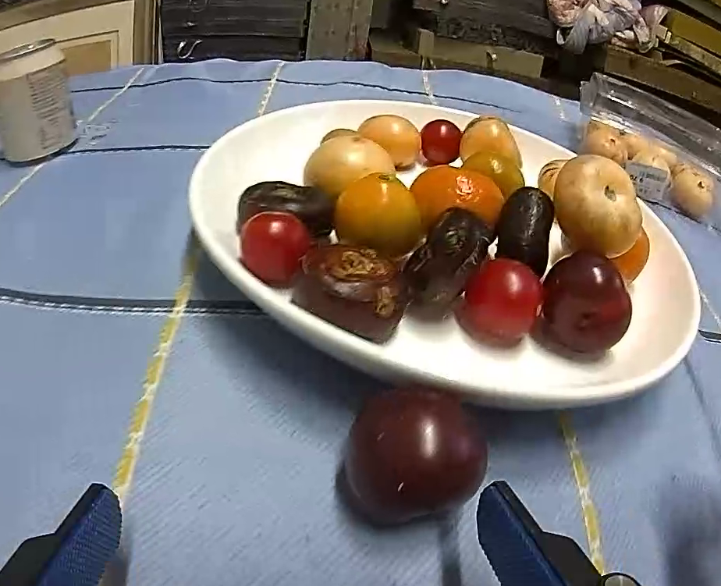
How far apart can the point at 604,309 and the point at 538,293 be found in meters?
0.03

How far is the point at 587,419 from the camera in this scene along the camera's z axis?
0.577 ft

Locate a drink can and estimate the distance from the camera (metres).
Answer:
(31, 99), 0.267 metres

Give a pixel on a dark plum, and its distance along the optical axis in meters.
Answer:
[416,452], 0.118 meters

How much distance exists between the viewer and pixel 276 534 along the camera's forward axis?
5.00 inches

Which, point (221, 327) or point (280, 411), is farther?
point (221, 327)

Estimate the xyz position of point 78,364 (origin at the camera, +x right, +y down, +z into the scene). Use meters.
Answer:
(-0.110, 0.026, 0.163)

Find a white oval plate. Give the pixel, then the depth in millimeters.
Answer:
[236,175], 235 millimeters

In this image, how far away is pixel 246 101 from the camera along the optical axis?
396 mm

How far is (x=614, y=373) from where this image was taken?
17.5cm

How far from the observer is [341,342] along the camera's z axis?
0.453 ft

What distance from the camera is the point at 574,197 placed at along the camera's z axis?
183mm

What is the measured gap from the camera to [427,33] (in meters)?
1.14

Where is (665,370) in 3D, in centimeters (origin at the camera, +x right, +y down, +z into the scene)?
(11.1, 2.3, 14.7)

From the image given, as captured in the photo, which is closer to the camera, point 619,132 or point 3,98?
point 3,98

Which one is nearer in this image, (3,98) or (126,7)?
(3,98)

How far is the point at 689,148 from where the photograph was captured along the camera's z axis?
36.0 centimetres

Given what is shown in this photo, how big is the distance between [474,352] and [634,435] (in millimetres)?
81

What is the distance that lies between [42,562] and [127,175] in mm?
269

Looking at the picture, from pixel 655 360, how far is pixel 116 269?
9.41 inches
